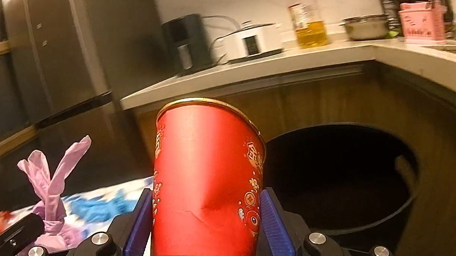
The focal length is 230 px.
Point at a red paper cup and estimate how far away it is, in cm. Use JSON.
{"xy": [209, 151], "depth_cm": 11.1}
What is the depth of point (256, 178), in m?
0.121
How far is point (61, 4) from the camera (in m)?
0.696
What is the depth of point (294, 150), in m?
0.340
